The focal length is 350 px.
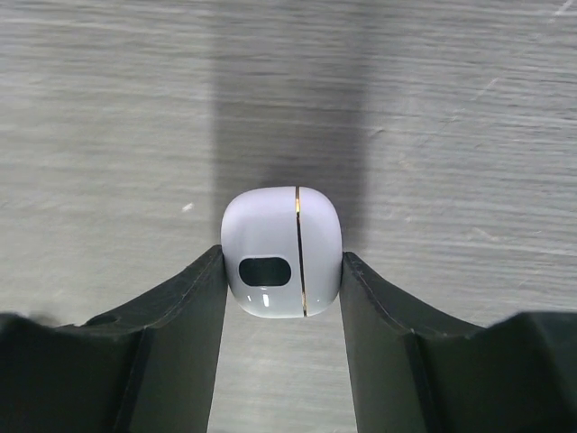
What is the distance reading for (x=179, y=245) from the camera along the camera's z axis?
16.4cm

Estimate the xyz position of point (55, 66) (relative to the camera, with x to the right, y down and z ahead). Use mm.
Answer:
(-90, -57, 134)

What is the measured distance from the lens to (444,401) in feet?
0.17

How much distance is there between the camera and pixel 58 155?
5.88 inches

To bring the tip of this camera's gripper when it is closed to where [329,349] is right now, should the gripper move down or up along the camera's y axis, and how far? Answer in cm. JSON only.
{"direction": "down", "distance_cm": 5.2}

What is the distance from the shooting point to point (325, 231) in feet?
0.40

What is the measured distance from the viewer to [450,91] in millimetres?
129

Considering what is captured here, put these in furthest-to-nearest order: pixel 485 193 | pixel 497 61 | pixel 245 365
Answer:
pixel 245 365 → pixel 485 193 → pixel 497 61

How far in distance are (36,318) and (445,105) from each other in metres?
0.23

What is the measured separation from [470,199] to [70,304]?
0.20 m

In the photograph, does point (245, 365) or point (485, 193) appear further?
point (245, 365)

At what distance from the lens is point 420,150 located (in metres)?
0.14

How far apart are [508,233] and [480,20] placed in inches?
3.38

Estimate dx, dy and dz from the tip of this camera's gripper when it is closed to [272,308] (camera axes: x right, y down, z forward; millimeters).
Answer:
(-4, 17, -17)

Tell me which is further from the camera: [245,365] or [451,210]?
[245,365]

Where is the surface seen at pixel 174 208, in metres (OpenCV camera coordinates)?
(-0.051, -0.003, 0.156)

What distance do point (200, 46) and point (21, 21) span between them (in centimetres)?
6.7

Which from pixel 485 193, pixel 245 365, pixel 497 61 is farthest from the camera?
pixel 245 365

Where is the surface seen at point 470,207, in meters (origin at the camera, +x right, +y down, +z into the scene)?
(0.075, -0.004, 0.147)

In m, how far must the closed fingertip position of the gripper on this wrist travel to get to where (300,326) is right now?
0.05

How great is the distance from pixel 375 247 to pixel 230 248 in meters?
0.07

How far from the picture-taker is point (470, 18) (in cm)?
11.8

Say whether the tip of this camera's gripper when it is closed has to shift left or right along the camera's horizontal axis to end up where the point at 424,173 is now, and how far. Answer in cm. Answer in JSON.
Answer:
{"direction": "right", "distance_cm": 5.7}

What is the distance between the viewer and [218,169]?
0.15 metres

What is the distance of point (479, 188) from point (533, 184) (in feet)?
0.07

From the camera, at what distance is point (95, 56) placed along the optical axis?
0.13 metres

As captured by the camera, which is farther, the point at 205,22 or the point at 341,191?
the point at 341,191
